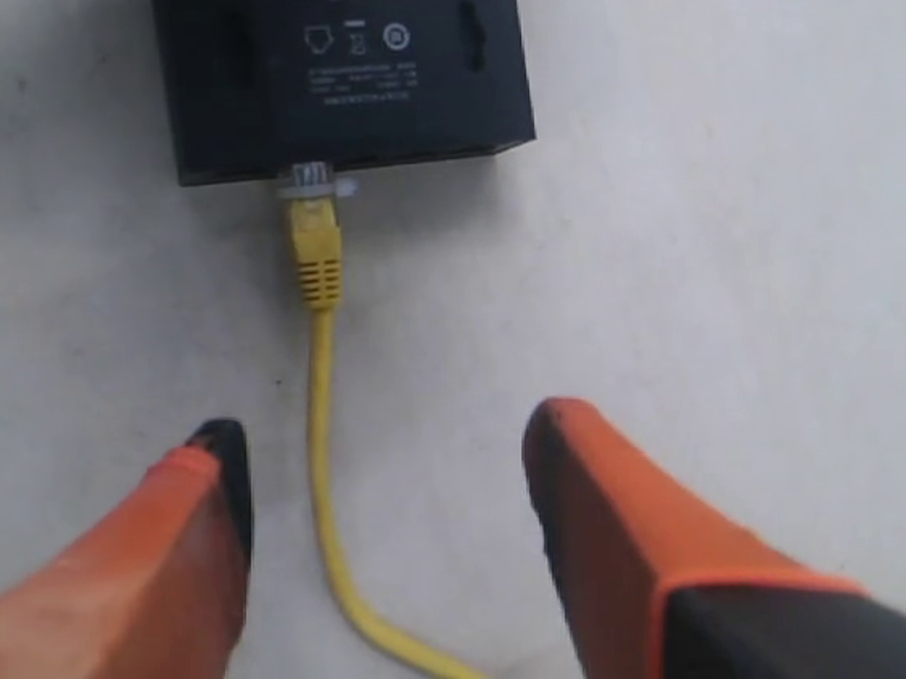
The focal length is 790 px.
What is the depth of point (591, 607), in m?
0.098
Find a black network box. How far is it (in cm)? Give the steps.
Pixel: (353, 47)
Opposite edges: (164, 56), (519, 18)
Size in pixels = sqrt((519 - 164)**2 + (56 - 18)**2) = 357 px
True size ~ 8.0 cm
Depth = focal length * true size / size in pixels = 790 * 8.0 / 357 = 17.7 cm
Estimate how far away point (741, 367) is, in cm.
22.8
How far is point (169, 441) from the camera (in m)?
0.178
